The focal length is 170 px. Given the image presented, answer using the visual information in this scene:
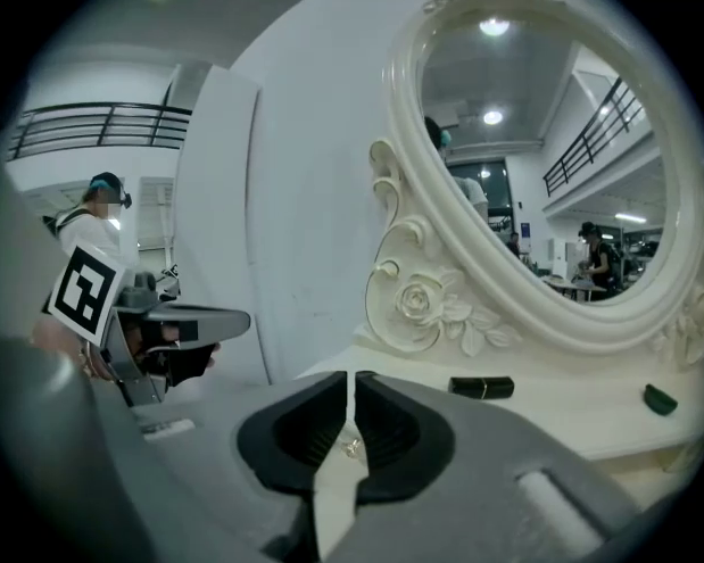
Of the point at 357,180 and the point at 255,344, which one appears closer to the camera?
the point at 357,180

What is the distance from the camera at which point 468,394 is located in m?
0.145

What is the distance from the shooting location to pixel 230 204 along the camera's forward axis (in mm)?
509

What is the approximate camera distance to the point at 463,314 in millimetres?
191

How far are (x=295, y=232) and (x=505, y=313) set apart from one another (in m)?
0.448

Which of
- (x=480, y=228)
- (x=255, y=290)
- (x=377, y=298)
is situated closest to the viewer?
(x=480, y=228)

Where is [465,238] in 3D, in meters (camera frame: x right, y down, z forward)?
(0.128, -0.049, 0.170)

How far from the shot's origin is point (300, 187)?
1.274ft

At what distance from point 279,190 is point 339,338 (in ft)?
1.433

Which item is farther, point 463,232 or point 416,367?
point 416,367

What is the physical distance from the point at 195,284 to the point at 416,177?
0.647 metres

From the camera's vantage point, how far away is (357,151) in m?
0.287

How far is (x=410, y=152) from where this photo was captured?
0.186m

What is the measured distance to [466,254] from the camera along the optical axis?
0.173 meters

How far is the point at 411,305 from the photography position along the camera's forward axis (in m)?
0.210

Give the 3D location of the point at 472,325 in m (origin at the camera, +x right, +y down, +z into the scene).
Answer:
(0.152, 0.056, 0.187)

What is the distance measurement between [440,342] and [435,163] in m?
0.231

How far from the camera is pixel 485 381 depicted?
142mm

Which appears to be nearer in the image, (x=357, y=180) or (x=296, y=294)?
(x=357, y=180)

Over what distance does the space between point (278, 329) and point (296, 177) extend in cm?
46.2

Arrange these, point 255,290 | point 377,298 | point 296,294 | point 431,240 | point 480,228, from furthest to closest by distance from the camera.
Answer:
point 255,290
point 296,294
point 377,298
point 431,240
point 480,228

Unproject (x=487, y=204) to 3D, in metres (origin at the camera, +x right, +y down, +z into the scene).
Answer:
(0.176, -0.101, 0.179)

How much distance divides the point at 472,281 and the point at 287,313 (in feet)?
1.526
